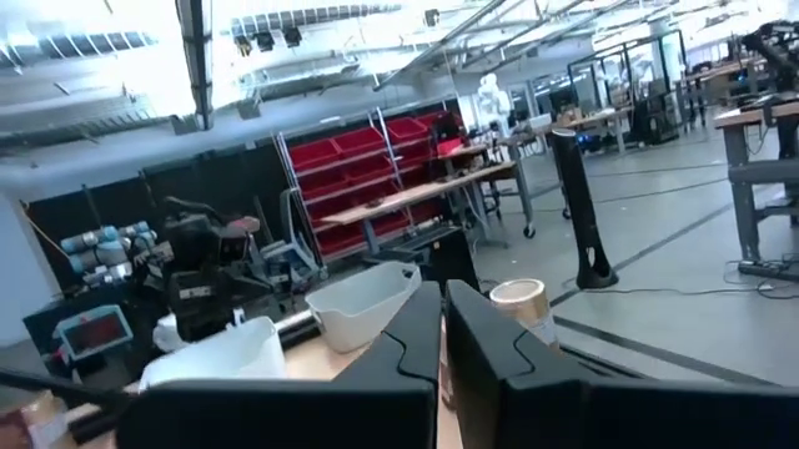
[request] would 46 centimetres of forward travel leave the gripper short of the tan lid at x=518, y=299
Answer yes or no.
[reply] No
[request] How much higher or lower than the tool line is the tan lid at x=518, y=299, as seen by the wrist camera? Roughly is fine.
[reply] 16 centimetres down
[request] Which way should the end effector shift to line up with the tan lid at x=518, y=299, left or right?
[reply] Right
